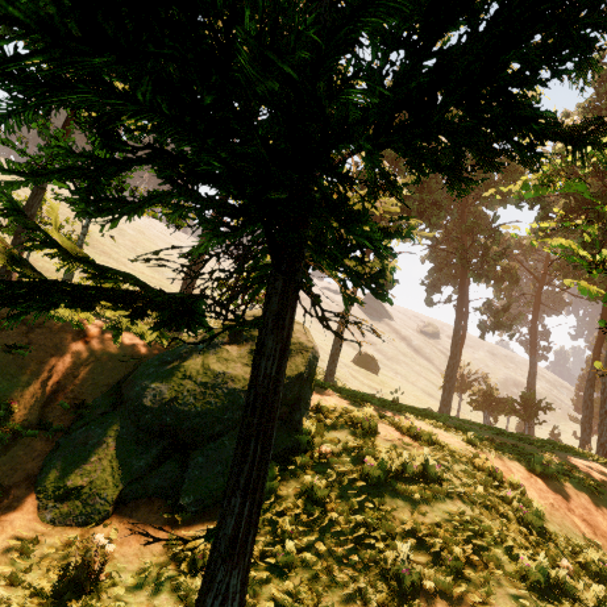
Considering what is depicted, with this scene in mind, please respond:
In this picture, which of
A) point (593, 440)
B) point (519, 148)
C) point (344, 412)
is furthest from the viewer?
point (593, 440)

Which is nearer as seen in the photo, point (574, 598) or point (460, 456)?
point (574, 598)

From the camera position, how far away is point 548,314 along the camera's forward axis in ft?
226

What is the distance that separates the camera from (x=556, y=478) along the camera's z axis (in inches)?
485

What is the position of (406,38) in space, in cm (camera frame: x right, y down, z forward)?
(101, -259, 406)

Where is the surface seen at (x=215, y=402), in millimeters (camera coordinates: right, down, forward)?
(-1789, 2012, 8684)

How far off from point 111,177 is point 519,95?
4509mm

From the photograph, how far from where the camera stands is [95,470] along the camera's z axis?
302 inches

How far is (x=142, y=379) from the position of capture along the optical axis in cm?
940

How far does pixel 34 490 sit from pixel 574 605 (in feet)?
29.2

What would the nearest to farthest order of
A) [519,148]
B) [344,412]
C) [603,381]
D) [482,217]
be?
[519,148] → [344,412] → [603,381] → [482,217]

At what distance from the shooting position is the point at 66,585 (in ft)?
18.8

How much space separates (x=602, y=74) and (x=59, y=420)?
31491 mm

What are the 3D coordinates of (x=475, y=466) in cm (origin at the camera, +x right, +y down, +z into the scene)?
(437, 413, 1055)

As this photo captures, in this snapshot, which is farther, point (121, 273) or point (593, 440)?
point (593, 440)

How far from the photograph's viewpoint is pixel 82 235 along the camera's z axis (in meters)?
15.0

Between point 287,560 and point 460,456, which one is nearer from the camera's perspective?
point 287,560

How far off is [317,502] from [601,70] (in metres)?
7.69

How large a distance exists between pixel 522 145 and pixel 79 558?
7.60m

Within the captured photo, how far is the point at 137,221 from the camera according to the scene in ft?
242

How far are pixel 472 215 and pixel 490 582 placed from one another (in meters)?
34.7

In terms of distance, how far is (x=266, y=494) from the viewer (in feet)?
25.9

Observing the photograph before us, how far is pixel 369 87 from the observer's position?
4731mm
